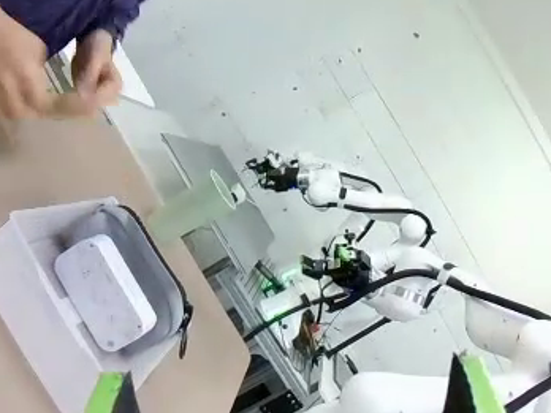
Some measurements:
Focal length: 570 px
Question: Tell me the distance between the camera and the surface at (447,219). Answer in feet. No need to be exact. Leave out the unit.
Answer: 11

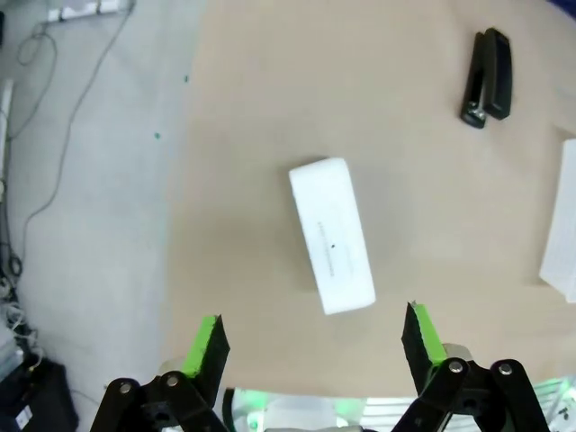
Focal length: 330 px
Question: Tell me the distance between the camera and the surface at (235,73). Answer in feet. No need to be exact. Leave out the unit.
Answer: 1

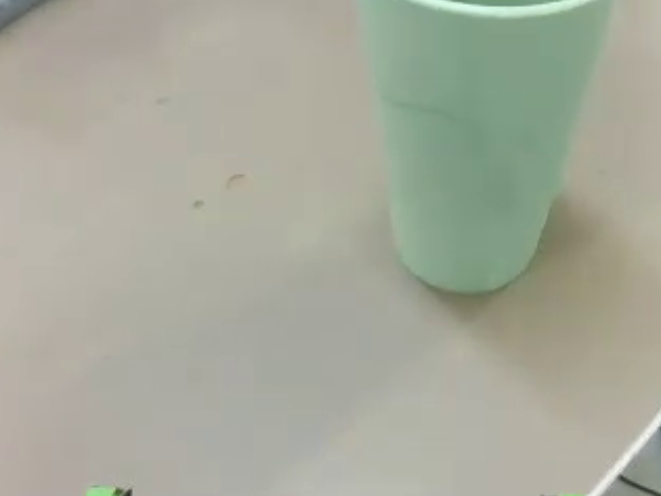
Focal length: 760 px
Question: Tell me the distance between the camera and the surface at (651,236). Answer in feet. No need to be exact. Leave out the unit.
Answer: 1

